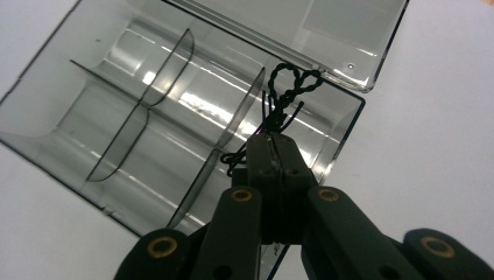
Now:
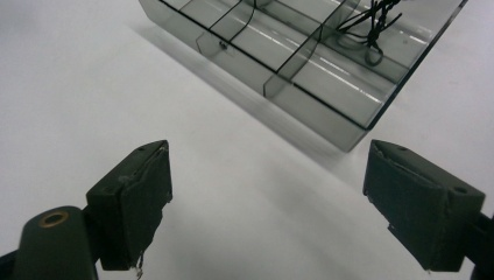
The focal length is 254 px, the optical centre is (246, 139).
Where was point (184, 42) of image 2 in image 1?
[81, 159]
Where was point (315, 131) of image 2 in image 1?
hidden
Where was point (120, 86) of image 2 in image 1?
[23, 220]
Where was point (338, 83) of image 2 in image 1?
hidden
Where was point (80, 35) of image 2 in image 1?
out of view
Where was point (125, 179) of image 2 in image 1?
on the gripper
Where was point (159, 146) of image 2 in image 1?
on the gripper
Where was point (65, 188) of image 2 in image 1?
out of view
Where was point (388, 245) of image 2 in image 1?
out of view
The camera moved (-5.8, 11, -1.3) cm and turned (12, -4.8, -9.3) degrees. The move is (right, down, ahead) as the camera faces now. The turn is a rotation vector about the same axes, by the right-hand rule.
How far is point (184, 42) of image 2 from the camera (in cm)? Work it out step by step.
Same point in image 1: (81, 159)
Lens distortion: small
Corrected for the turn = (81, 159) rotated by (-12, 4.8, 9.3) degrees = (101, 186)
Disparity in y = 186 − 42 = 144 px
Pixels from centre = 186 − 139 = 47 px
Depth = (focal length × move down − pixels from centre × move ahead) / disparity = (254 × 11 − 47 × (-1.3)) / 144 = (2794 − (-61.1)) / 144 = 2855.1 / 144 = 19.8 cm
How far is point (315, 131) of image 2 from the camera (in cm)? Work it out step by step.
Same point in image 1: hidden, so can't triangulate
Depth ≈ 15.7 cm
